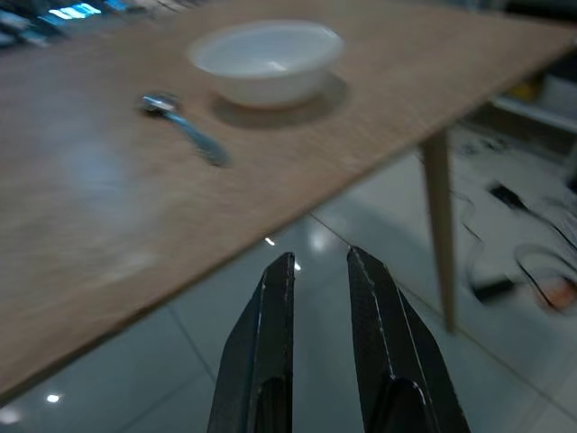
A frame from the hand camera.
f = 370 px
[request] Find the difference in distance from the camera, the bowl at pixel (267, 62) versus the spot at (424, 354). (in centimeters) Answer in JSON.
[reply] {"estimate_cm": 39.1}
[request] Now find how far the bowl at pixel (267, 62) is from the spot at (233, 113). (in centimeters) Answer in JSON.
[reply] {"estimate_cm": 9.7}
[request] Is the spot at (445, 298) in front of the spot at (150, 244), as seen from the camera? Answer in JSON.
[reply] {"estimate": false}
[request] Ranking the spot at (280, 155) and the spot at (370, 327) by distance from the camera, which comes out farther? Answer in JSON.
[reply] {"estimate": "spot at (280, 155)"}
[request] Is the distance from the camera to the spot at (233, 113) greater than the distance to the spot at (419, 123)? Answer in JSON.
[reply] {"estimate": true}
